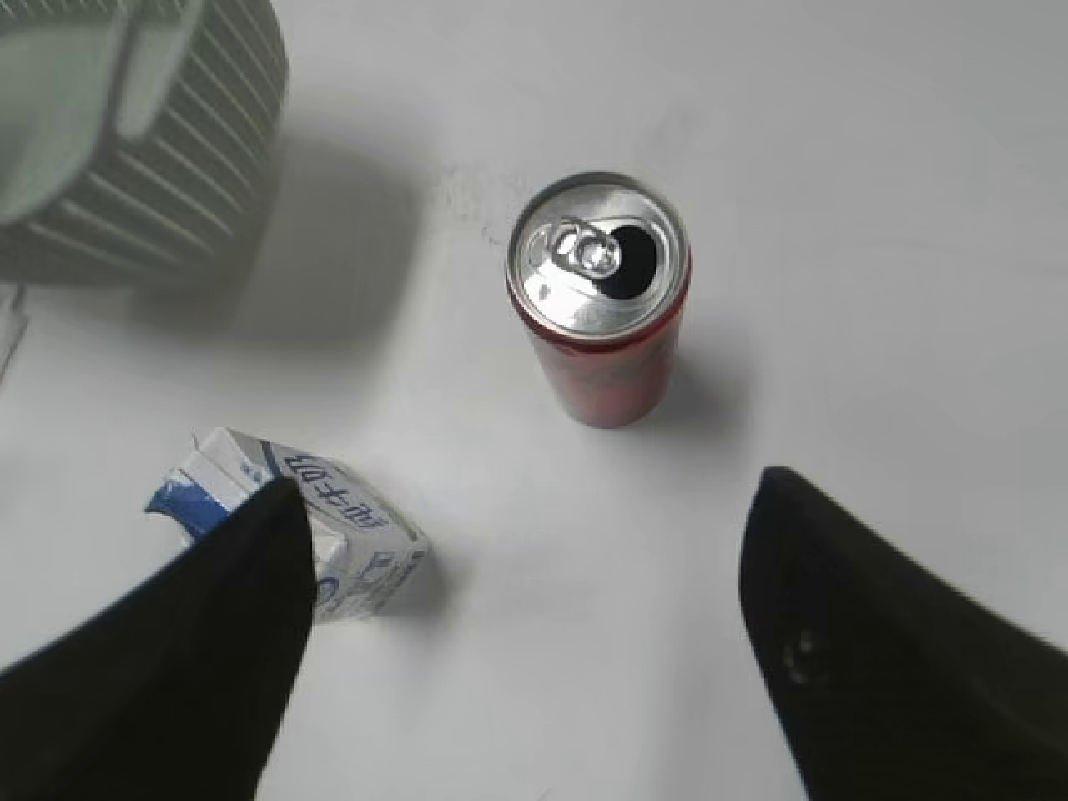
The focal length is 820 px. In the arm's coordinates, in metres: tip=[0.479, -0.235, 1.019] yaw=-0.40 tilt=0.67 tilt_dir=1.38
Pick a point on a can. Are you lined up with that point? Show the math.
Can: at (603, 301)
Where the gripper would land if lowered straight down: (610, 551)
Gap right in the image ≈ 0.008 m
Gap up in the image ≈ 0.069 m
Image right, in the arm's axes = (cos(yaw), sin(yaw)) = (cos(-0.40), sin(-0.40)) = (0.921, -0.389)
Image up, in the arm's axes = (-sin(yaw), cos(yaw)) = (0.389, 0.921)
Move = gap right × image right + gap up × image up = 0.008 × (0.921, -0.389) + 0.069 × (0.389, 0.921) = (0.034, 0.060) m
Target = tip + move = (0.479, -0.235) + (0.034, 0.060) = (0.513, -0.175) m
Distance to move = √(0.034² + 0.060²) = 0.069 m
Lined up (within 0.02 m)? 0.069 ≥ 0.02, so no
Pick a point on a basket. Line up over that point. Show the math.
Basket: at (136, 119)
Where the gripper would land if lowered straight down: (610, 551)
Gap right in the image ≈ -0.151 m
Gap up in the image ≈ 0.146 m
Image right, in the arm's axes = (cos(yaw), sin(yaw)) = (cos(-0.40), sin(-0.40)) = (0.921, -0.389)
Image up, in the arm's axes = (-sin(yaw), cos(yaw)) = (0.389, 0.921)
Move = gap right × image right + gap up × image up = -0.151 × (0.921, -0.389) + 0.146 × (0.389, 0.921) = (-0.082, 0.193) m
Target = tip + move = (0.479, -0.235) + (-0.082, 0.193) = (0.397, -0.042) m
Distance to move = √((-0.082)² + 0.193²) = 0.210 m
Lined up to begin with (within 0.02 m)? 0.210 ≥ 0.02, so no
